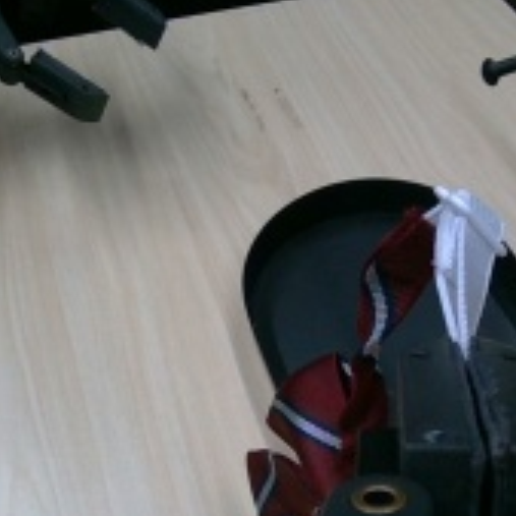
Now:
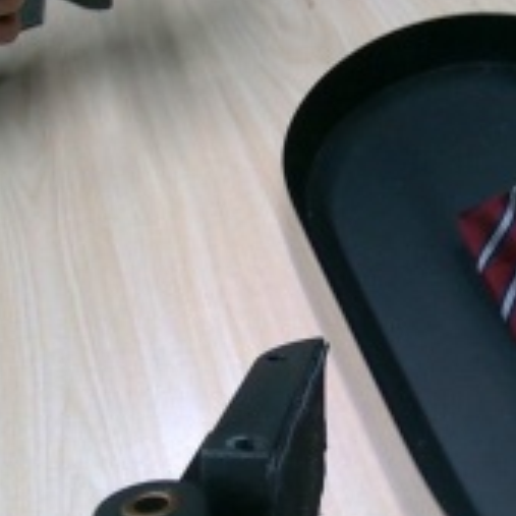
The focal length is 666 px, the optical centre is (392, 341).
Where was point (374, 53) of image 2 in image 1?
[323, 195]
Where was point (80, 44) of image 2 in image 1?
[32, 112]
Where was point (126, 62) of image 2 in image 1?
[80, 141]
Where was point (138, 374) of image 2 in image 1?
[90, 452]
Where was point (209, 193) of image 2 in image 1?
[161, 289]
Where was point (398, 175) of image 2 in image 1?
[333, 302]
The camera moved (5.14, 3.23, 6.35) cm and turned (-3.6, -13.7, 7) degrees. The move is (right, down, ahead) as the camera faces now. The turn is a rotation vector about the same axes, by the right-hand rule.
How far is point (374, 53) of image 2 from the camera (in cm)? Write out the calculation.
Same point in image 1: (323, 195)
Lens distortion: small
With the camera's turn undone = (323, 195) rotated by (3.6, 13.7, -7) degrees = (463, 150)
Parallax in y = 150 - 53 = 97 px
Pixels from centre = 150 - 341 = -191 px
Depth = (focal length * move down - pixels from centre * move ahead) / parallax = (666 * 3.23 - (-191) * 6.35) / 97 = (2151.18 - (-1212.85)) / 97 = 3364.03 / 97 = 34.7 cm
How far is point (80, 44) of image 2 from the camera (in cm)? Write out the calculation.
Same point in image 1: (32, 112)
Lens distortion: small
With the camera's turn undone = (32, 112) rotated by (3.6, 13.7, -7) degrees = (187, 122)
Parallax in x = 187 - 80 = 107 px
Pixels from centre = 187 - 392 = -205 px
Depth = (focal length * move right - pixels from centre * move ahead) / parallax = (666 * 5.14 - (-205) * 6.35) / 107 = (3423.24 - (-1301.75)) / 107 = 4724.99 / 107 = 44.2 cm
